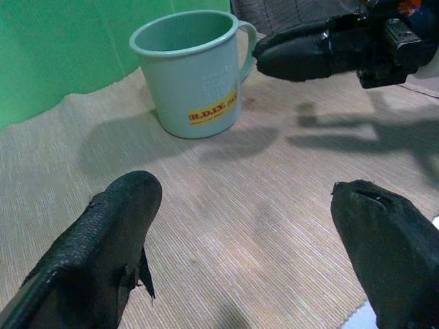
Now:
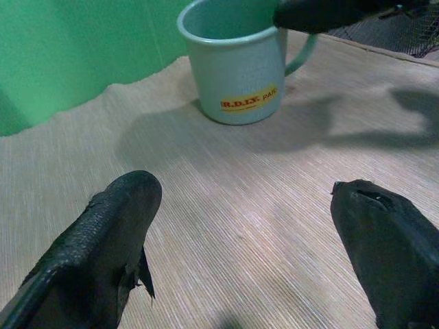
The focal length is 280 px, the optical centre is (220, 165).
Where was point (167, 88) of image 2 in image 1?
[127, 98]
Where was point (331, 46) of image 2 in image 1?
hidden
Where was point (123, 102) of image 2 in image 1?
[80, 113]
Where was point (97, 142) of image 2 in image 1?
[51, 158]
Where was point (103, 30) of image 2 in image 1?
[55, 38]
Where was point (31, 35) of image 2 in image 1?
out of view
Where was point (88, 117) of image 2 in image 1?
[43, 130]
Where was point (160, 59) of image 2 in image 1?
[121, 67]
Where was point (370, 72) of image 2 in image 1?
[326, 84]
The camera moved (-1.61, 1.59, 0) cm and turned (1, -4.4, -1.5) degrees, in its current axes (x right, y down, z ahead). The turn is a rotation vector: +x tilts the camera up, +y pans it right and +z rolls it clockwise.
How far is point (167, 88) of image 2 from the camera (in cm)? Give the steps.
Same point in image 1: (127, 98)
Lens distortion: small
With the camera's turn undone = (127, 98) rotated by (-1, 4.4, 1.5) degrees = (152, 102)
Parallax in x = 152 − 167 = -15 px
Pixels from centre = 152 − 220 = -68 px
Depth = (focal length × move right − pixels from centre × move ahead) ÷ parallax = (280 × (-1.61) − (-68) × 0) ÷ (-15) = (-450.8 − 0) ÷ (-15) = -450.8 ÷ (-15) = 30.1 cm
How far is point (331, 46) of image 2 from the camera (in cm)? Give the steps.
Same point in image 1: hidden, so can't triangulate
Depth by eye ≈ 30.0 cm
